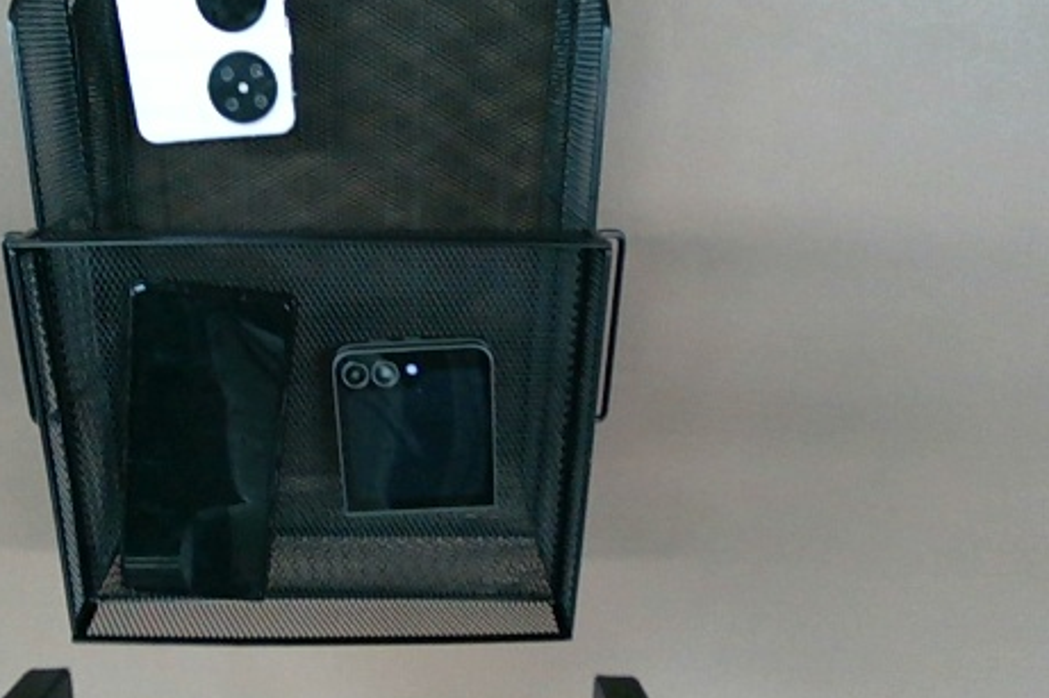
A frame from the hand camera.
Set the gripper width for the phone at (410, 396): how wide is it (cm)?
About 8.0 centimeters, judging by the image.

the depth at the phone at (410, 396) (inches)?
The depth is 17.7 inches.

